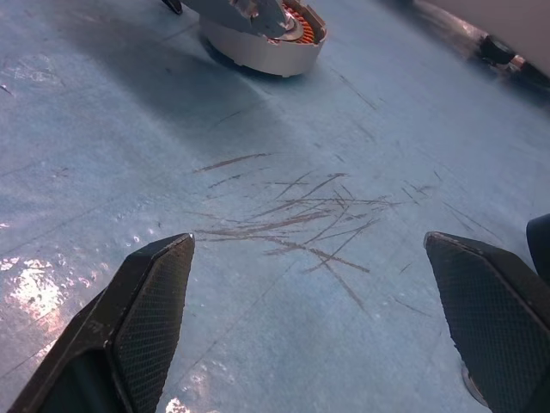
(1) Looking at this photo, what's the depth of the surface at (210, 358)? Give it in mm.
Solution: 120
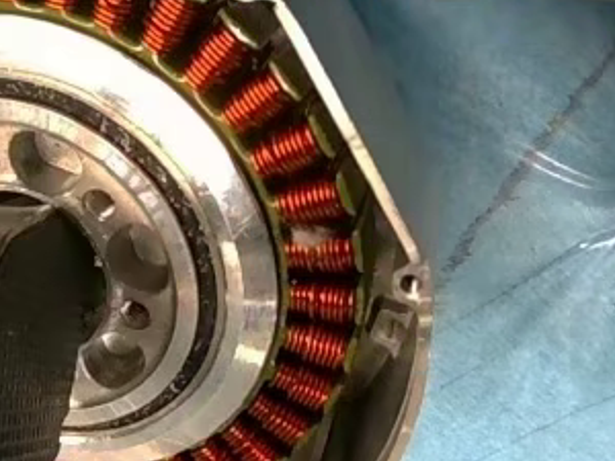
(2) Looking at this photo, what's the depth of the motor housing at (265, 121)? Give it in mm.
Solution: 84
